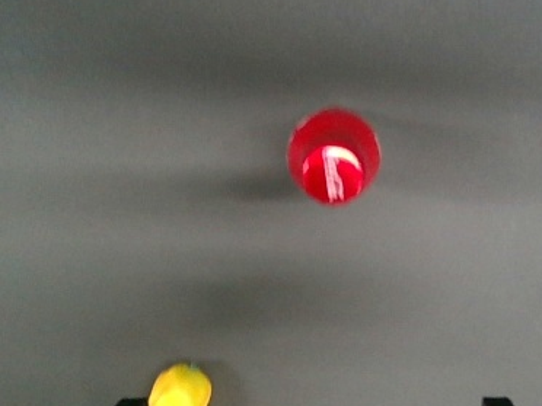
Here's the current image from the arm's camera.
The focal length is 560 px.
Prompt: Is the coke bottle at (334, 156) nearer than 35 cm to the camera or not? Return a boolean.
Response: True

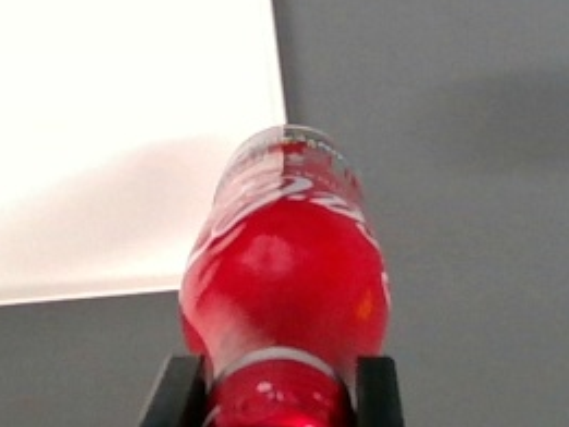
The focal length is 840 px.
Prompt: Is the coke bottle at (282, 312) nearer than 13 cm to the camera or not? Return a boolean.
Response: False

